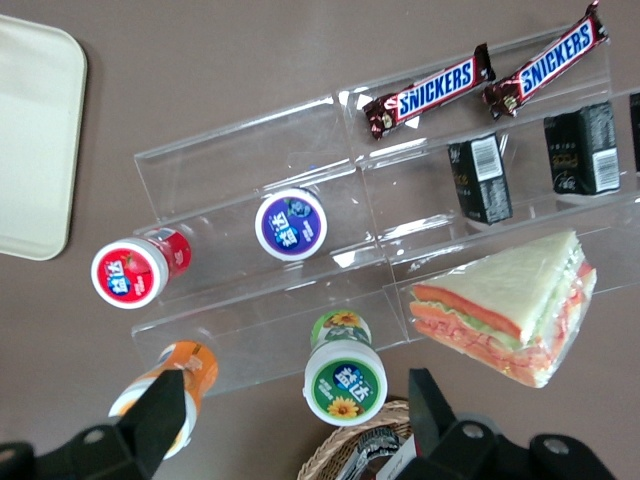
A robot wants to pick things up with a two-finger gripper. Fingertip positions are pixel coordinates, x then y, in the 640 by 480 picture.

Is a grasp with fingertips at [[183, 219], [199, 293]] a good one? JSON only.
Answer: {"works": false, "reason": "slips"}

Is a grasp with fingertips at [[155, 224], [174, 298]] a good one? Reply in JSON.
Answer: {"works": true}

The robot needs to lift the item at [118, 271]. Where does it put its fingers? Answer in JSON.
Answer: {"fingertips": [[120, 227], [165, 305]]}

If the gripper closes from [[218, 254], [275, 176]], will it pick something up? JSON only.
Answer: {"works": false, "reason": "slips"}

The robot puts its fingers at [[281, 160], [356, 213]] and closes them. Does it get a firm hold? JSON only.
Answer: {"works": false, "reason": "slips"}

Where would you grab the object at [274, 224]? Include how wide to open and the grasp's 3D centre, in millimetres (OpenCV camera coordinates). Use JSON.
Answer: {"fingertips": [[257, 194], [330, 248]], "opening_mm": 76, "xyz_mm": [-26, -16, 325]}

